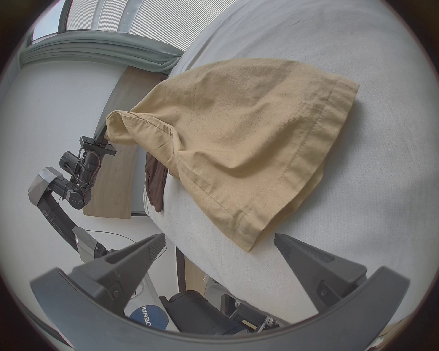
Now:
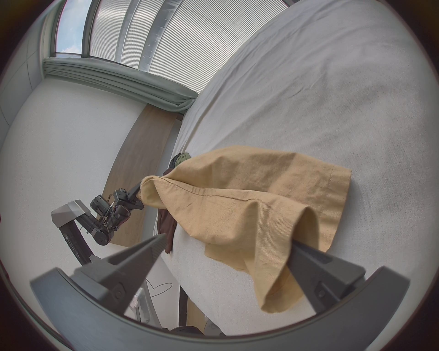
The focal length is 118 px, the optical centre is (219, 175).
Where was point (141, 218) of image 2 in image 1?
[129, 186]
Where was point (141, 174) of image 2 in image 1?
hidden
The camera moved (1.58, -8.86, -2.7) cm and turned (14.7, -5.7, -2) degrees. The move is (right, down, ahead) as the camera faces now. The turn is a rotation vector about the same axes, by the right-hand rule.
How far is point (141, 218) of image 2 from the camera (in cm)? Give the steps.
In image 1: (129, 186)
Lens distortion: too large to triangulate
Estimated depth ~ 81.8 cm
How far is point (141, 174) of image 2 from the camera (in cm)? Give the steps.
In image 1: hidden, so can't triangulate
Estimated depth ~ 92.6 cm
